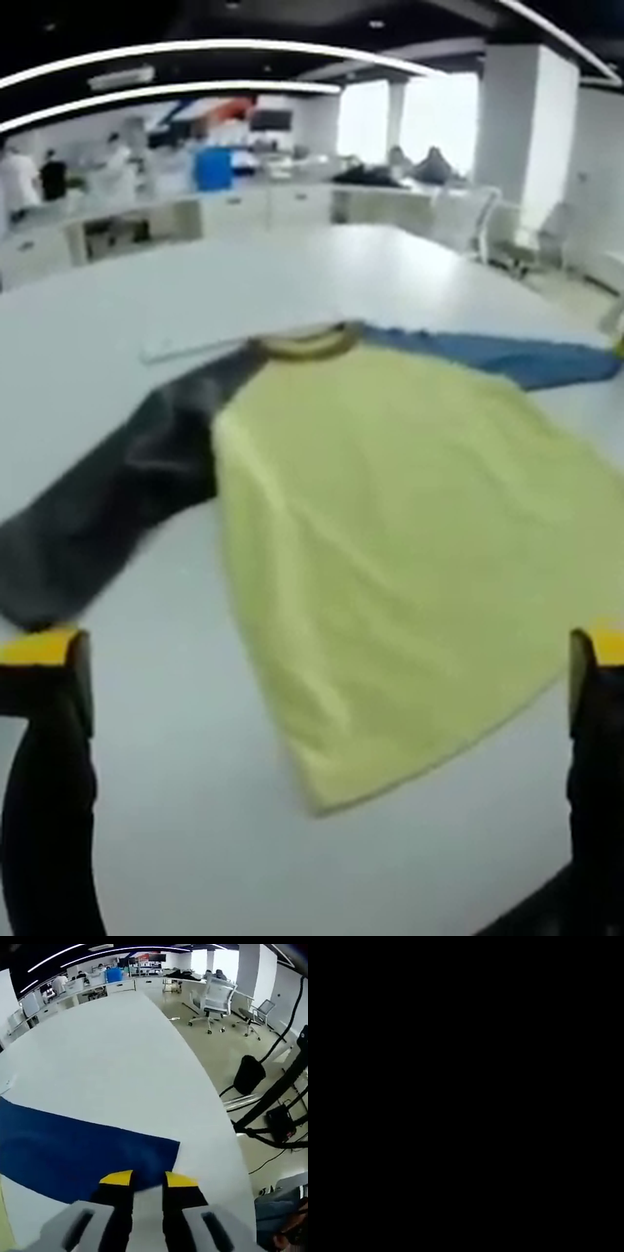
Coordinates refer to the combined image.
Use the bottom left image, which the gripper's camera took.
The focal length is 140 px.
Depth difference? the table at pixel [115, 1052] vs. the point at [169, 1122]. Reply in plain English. Taking the point at [169, 1122] as the reference, the table at pixel [115, 1052] is farther away by 8 cm.
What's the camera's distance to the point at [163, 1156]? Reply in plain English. The camera depth at the point at [163, 1156] is 12 cm.
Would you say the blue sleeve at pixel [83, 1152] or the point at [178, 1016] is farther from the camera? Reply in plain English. Out of the blue sleeve at pixel [83, 1152] and the point at [178, 1016], the one further from the camera is the point at [178, 1016].
